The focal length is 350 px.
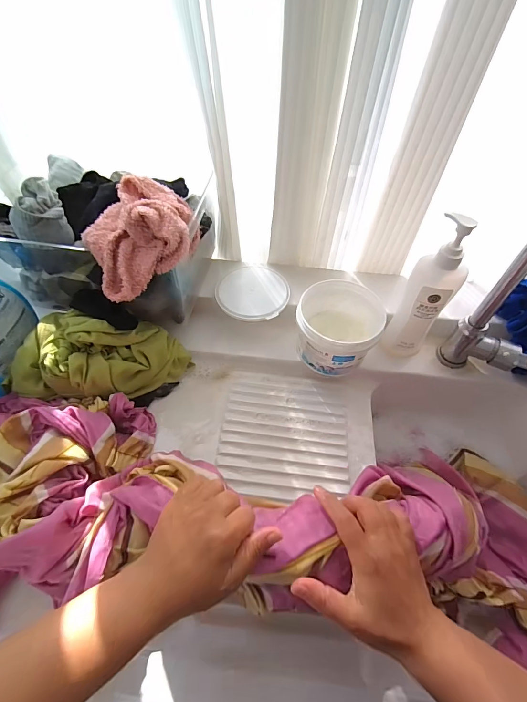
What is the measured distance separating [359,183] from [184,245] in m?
0.28

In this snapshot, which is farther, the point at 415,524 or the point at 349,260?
the point at 349,260

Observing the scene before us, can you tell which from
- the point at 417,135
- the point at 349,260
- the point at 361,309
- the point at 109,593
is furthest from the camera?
the point at 349,260

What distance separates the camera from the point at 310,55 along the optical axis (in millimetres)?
365

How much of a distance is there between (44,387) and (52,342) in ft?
0.21

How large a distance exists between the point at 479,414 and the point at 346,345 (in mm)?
323

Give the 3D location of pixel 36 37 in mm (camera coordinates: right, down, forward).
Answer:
(-342, -471, 524)

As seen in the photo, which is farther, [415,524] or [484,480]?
[484,480]

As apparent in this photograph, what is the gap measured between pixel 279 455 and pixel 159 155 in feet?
2.21

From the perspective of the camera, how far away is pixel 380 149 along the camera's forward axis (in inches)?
18.41

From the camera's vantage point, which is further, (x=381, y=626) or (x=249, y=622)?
(x=249, y=622)

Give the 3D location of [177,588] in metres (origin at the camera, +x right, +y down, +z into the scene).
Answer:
(-0.067, 0.186, 0.273)

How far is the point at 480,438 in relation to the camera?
618 mm

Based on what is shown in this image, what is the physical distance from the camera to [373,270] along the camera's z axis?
2.149 ft

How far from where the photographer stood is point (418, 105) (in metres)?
0.42

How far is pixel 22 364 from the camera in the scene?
1.576 ft

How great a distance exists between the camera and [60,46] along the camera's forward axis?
554 millimetres

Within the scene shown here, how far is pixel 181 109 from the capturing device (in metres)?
0.72

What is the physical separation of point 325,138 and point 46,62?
46.8cm

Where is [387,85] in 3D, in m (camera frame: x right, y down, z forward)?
(0.144, -0.308, 0.404)

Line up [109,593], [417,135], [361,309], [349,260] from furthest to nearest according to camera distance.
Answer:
[349,260]
[361,309]
[417,135]
[109,593]

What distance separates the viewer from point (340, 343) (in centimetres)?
49.5

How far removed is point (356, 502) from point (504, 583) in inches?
11.79
